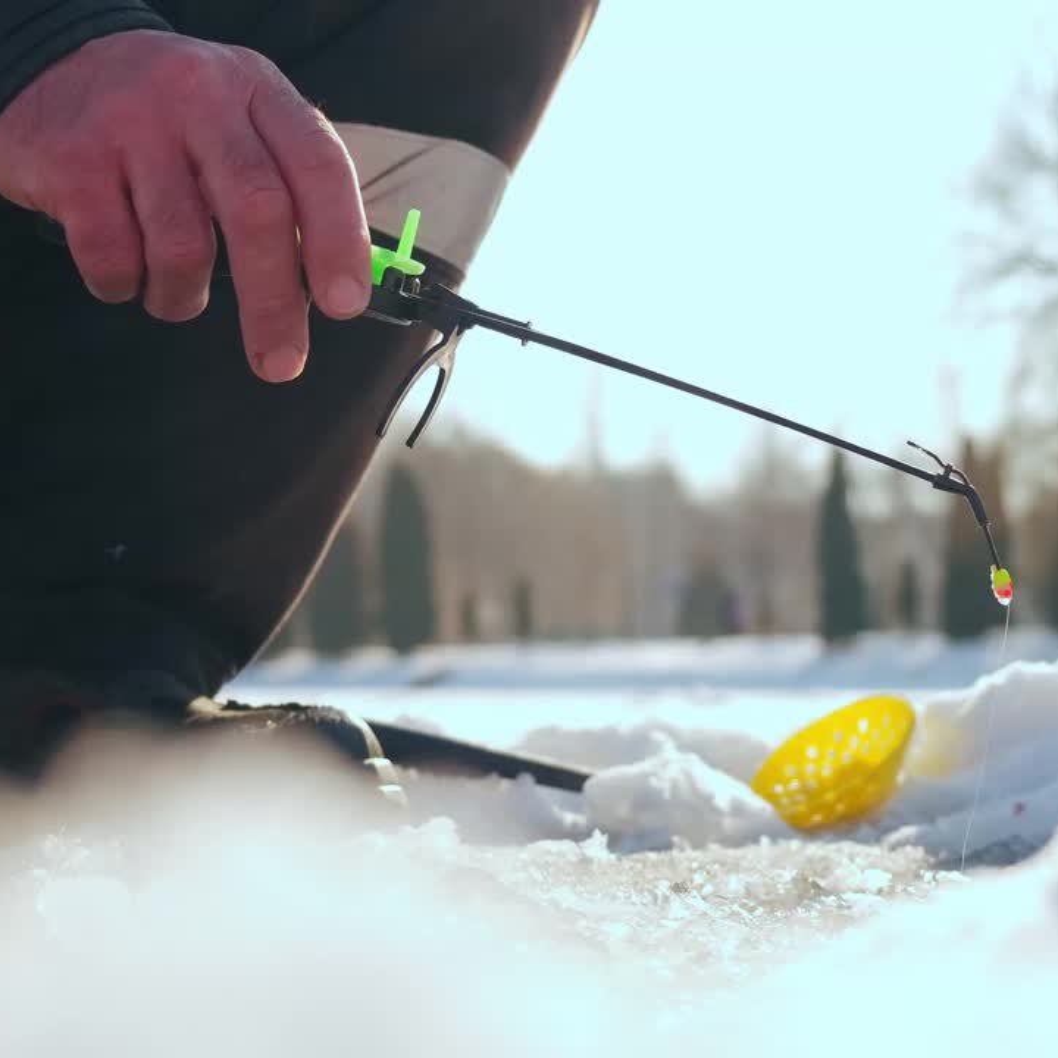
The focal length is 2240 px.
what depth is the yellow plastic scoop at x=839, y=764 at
That's 1277mm.
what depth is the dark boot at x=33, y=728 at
That's 1068mm.
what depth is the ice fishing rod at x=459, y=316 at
That's 911mm.
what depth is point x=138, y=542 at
That's 1110mm.
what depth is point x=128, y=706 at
That's 1058mm.
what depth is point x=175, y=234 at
That's 844mm.
